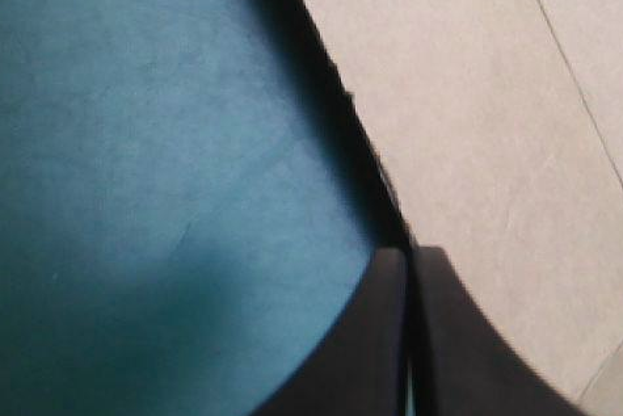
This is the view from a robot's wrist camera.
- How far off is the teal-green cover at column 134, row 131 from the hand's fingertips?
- about 0.101 m
